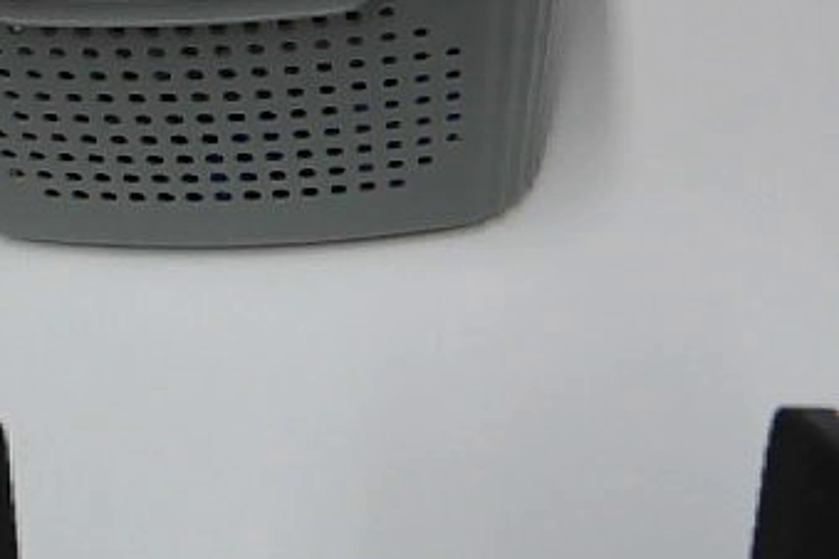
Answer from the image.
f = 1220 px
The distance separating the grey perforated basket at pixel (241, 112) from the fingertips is 28.4cm.
